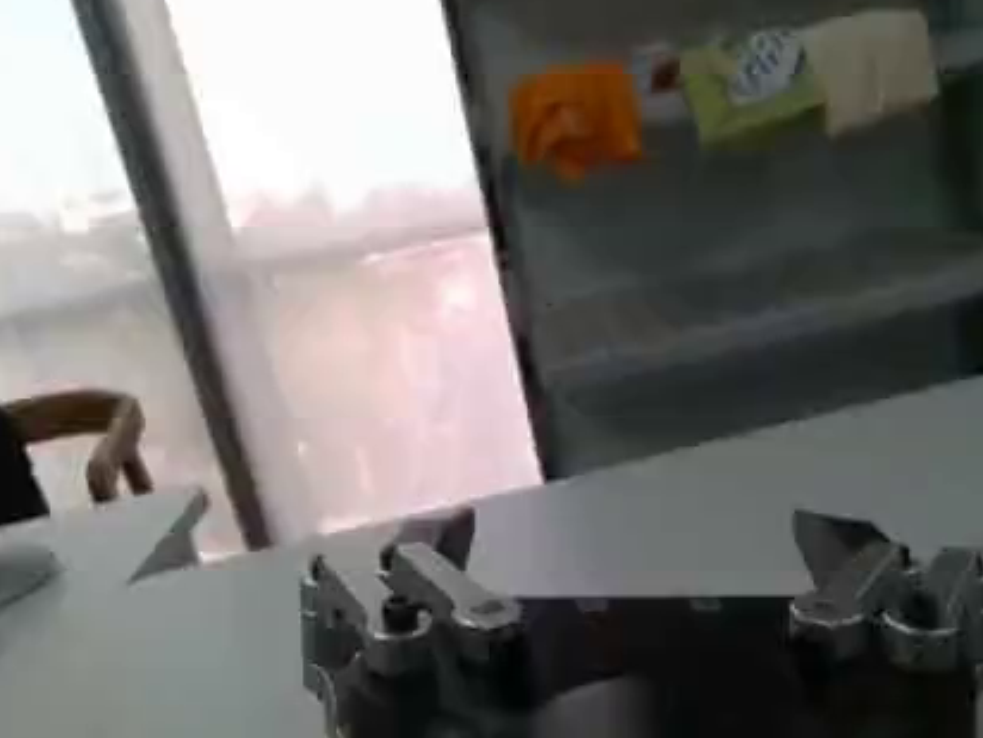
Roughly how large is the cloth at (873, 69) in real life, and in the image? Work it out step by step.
True span ≈ 15.5 cm
Edge pixels: (859, 14), (886, 115)
Span in the image = √((886 − 859)² + (115 − 14)²) = 105 px
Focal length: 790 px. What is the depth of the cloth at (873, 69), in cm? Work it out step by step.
Distance = focal length × true span / span in the image = 790 × 15.5 / 105 = 116.6 cm
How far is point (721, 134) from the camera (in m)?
1.145
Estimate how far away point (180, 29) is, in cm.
158.8
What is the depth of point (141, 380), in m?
1.753
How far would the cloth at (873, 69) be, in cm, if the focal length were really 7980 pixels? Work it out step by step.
Distance = focal length × true span / span in the image = 7980 × 15.5 / 105 = 1178.0 cm
